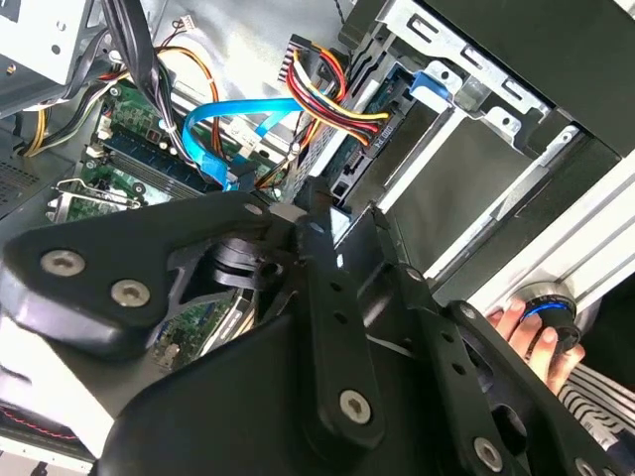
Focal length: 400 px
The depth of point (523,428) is 3.5 in.
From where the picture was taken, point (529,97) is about 6.3 in away.
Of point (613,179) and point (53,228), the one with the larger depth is point (613,179).
